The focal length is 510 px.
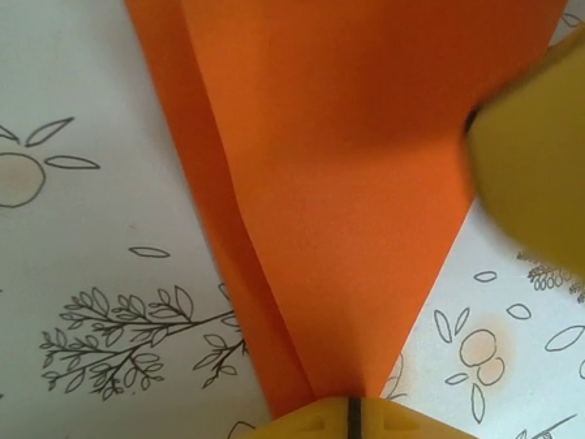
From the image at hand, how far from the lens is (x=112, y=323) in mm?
82

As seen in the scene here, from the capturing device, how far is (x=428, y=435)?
2.85 inches

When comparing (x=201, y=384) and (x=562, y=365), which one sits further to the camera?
(x=562, y=365)

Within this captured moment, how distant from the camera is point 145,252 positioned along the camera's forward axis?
0.270 ft

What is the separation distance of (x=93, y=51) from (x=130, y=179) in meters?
0.019

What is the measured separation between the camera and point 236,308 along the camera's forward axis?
0.086m

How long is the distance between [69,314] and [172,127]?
33 mm

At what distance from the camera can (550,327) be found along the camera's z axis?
0.105 m

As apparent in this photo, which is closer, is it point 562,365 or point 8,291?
point 8,291

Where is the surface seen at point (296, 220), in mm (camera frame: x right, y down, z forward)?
(1, 0, 87)

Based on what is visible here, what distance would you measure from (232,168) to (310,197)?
0.046 ft

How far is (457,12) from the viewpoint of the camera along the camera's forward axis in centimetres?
9.1

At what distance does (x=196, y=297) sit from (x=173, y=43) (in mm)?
40

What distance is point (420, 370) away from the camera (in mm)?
97

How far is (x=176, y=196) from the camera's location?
83mm

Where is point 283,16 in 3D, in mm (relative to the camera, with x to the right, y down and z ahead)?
(-1, -33, 83)

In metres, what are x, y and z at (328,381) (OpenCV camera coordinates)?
(0.007, 0.029, 0.091)

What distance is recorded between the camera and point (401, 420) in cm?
7.8

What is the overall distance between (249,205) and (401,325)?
0.121ft

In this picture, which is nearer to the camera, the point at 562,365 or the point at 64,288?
the point at 64,288

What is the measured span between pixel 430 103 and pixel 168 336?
0.200 feet
